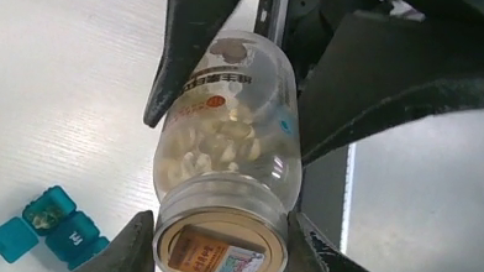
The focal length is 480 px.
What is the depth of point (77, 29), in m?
0.470
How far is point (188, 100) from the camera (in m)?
0.164
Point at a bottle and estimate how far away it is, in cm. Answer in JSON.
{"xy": [229, 155], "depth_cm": 14.8}
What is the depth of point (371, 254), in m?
0.561
